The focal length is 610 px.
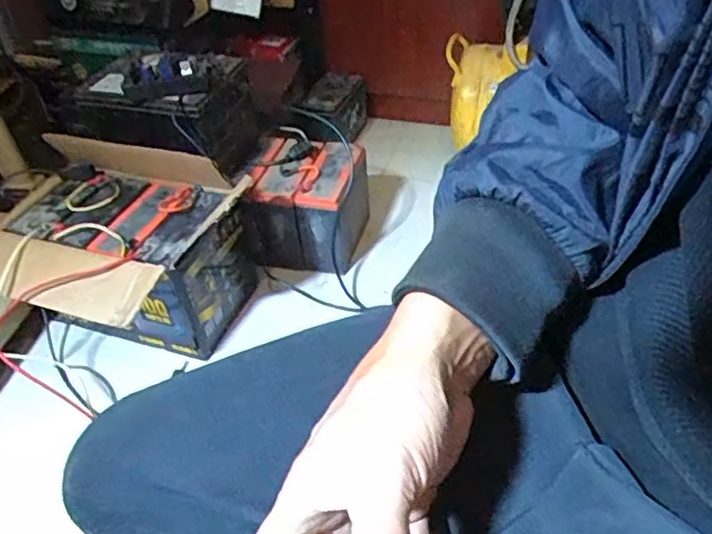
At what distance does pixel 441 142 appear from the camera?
54.76 inches

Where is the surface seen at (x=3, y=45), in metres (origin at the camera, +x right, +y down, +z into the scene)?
(-0.732, -0.461, 1.267)

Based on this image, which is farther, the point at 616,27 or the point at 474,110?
the point at 474,110

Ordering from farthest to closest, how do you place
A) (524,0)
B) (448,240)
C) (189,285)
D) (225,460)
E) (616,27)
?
(524,0)
(189,285)
(225,460)
(448,240)
(616,27)

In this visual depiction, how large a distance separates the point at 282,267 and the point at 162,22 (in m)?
0.488

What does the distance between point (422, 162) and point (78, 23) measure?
73.1 centimetres

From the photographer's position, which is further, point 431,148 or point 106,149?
point 431,148

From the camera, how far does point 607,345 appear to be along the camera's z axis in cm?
33.9

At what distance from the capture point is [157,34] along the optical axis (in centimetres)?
110.8

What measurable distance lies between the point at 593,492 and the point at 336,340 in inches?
7.96

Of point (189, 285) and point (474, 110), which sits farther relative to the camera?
point (474, 110)

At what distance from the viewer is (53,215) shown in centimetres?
92.2

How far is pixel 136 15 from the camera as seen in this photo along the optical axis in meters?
1.074

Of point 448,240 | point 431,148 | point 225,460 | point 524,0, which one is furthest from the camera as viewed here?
point 431,148

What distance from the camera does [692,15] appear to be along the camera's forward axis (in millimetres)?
217

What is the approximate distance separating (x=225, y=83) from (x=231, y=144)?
0.354 feet

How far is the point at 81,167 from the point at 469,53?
0.711 meters

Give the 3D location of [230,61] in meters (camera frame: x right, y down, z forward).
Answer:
(-0.205, -0.334, 0.992)

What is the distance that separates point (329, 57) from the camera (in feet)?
4.330

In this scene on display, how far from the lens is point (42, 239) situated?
894mm

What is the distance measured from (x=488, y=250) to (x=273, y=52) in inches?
43.86

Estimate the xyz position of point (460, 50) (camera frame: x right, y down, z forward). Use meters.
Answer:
(0.200, -0.412, 1.159)

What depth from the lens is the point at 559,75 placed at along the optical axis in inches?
13.39
